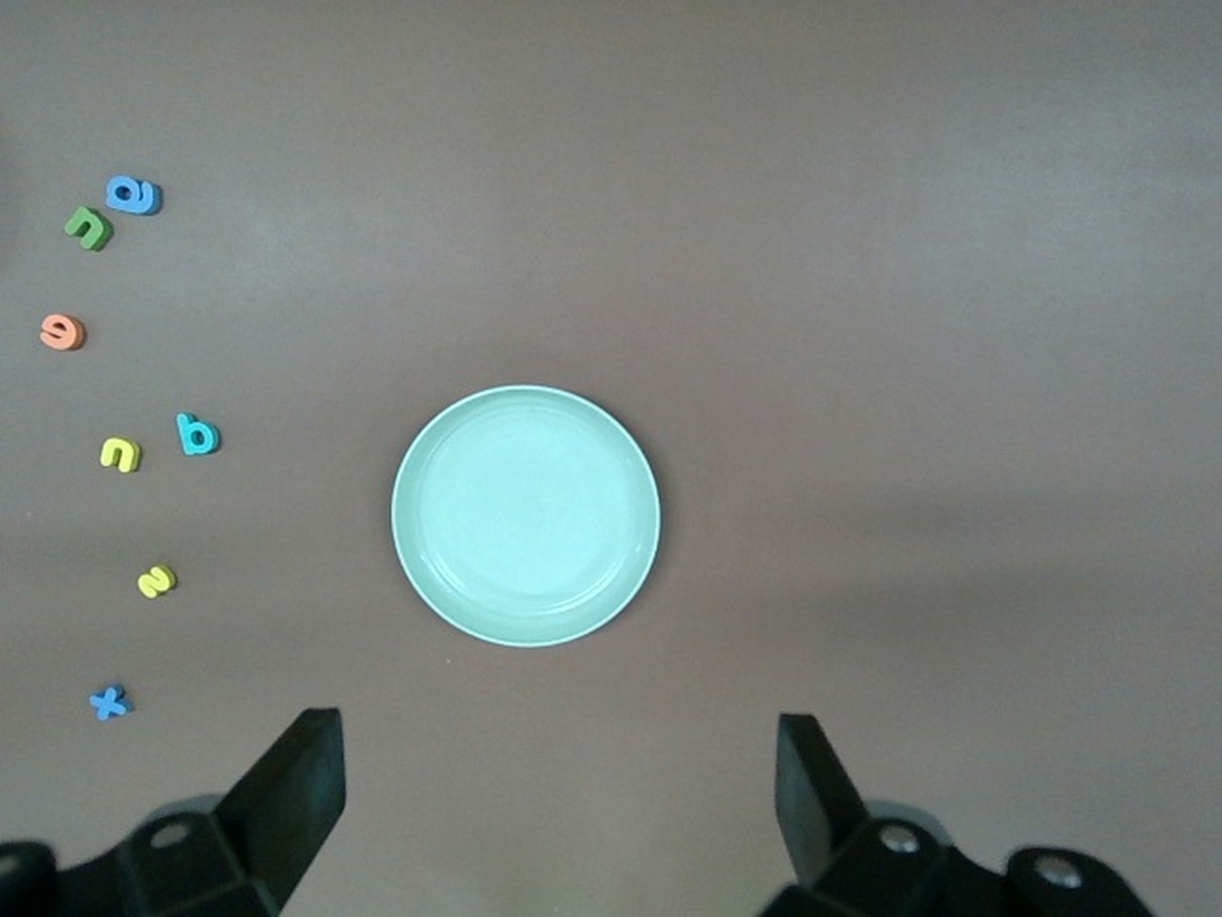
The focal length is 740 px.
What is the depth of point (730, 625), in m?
0.58
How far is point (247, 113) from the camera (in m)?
0.53
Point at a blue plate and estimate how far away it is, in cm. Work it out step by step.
Location: (524, 505)
Edges: (392, 516), (659, 516)
Span in pixels = 659 - 392 = 267 px
Real span ≈ 19.9 cm
Distance = focal length · real span / span in pixels = 740 · 19.9 / 267 = 55.2 cm
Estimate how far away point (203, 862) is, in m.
0.10
